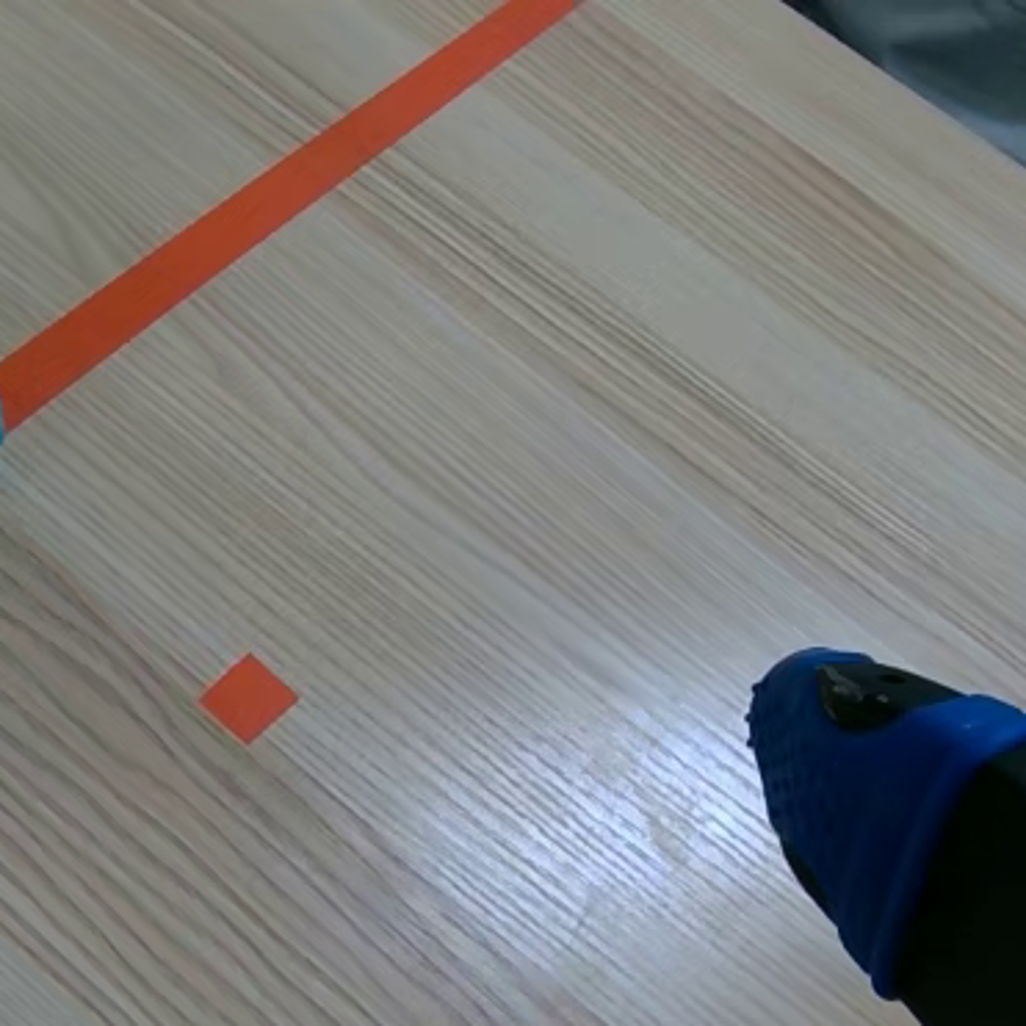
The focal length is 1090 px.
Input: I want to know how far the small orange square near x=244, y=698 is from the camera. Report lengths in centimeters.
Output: 30.5 centimeters
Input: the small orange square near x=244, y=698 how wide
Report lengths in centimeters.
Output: 2.0 centimeters
